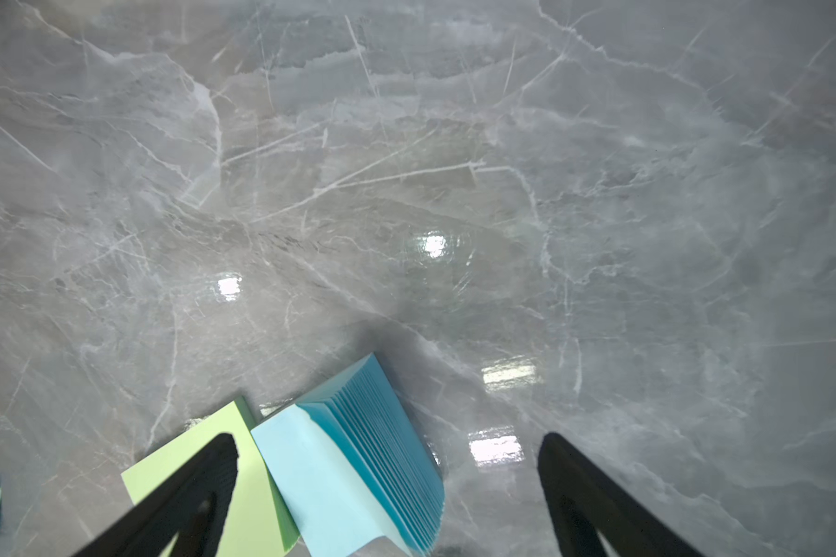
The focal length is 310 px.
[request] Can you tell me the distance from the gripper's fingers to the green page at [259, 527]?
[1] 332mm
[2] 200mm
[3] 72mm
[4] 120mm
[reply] [4]
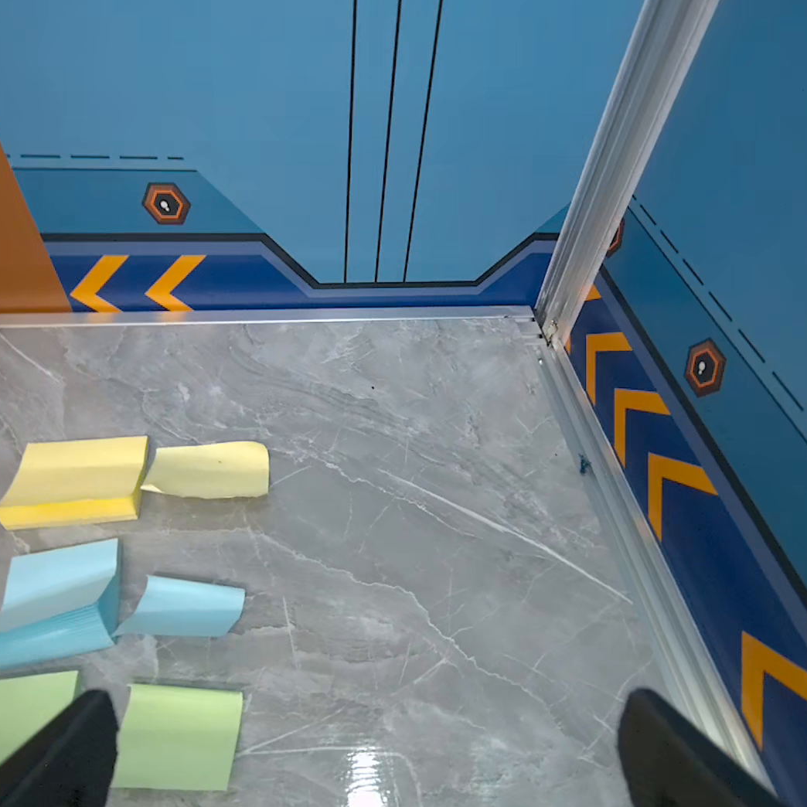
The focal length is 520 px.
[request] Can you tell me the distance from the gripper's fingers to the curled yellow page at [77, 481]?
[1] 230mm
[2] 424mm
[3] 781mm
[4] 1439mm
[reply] [2]
